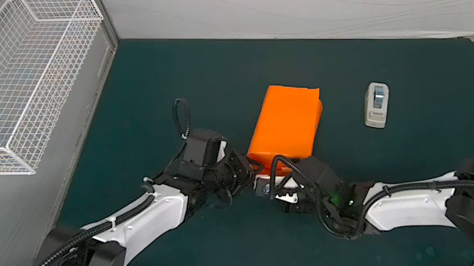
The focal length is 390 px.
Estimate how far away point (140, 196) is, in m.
0.59
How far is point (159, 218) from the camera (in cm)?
55.8
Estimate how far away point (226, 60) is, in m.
1.21
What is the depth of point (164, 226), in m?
0.58
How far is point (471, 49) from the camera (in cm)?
124.9
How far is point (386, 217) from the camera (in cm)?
60.3
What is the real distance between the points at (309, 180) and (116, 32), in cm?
88.0
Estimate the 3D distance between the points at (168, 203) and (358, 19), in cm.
84.6
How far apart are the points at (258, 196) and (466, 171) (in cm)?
39.4
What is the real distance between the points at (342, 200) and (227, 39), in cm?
72.9
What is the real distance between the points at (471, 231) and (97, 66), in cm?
111.3
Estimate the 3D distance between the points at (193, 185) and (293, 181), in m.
0.18
